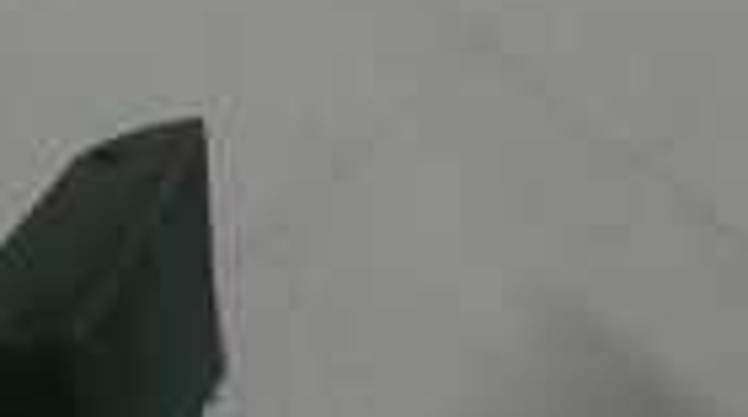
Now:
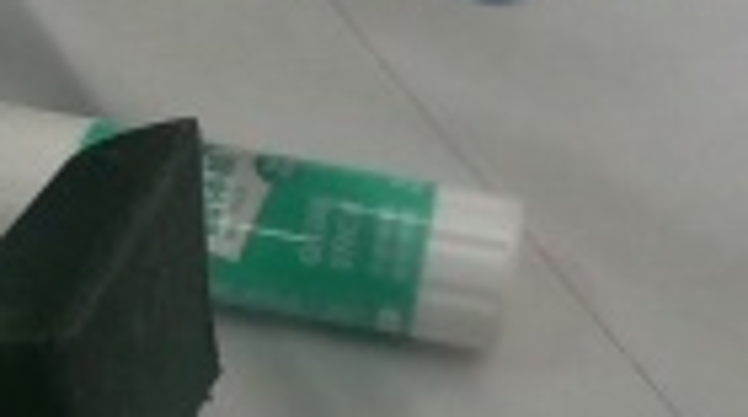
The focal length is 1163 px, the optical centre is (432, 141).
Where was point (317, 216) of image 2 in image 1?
out of view
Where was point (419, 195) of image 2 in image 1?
out of view
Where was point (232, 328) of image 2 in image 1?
out of view
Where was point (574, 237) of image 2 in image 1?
out of view
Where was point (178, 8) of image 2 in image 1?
out of view
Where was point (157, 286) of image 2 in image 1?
on the gripper
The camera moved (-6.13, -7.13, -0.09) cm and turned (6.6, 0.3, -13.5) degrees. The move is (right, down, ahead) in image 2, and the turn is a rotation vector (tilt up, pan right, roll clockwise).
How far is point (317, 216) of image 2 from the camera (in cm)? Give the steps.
In image 1: out of view, so can't triangulate
Depth by eye ≈ 17.7 cm
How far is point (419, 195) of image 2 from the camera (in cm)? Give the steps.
In image 1: out of view, so can't triangulate
Depth by eye ≈ 18.0 cm
